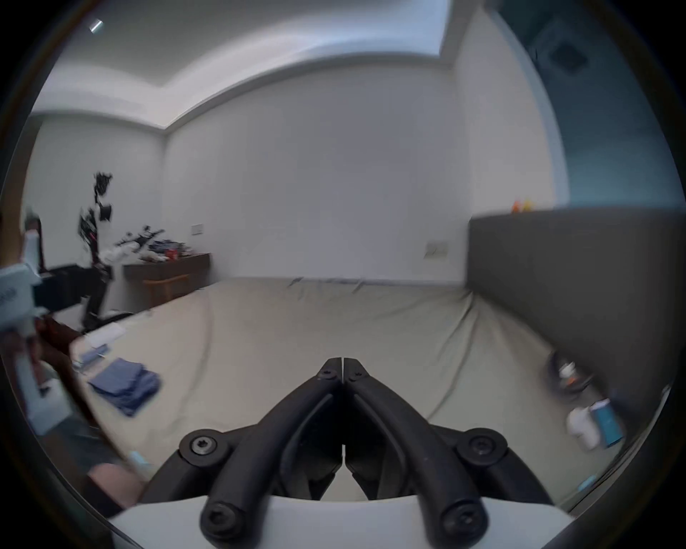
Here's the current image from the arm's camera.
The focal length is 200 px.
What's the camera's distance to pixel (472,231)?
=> 1.176 m
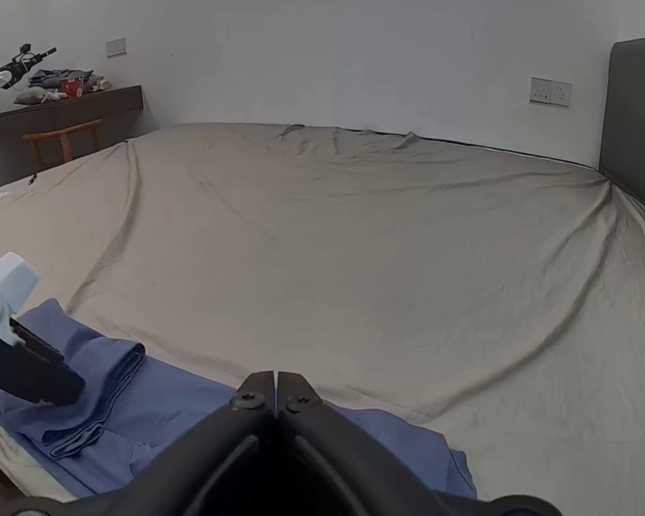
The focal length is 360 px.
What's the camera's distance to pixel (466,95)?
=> 1.245 m
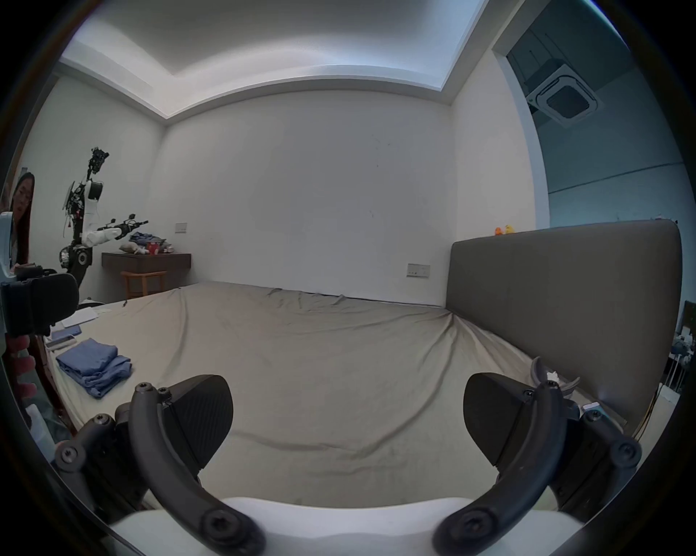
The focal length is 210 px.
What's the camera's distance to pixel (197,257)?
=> 1.569 m
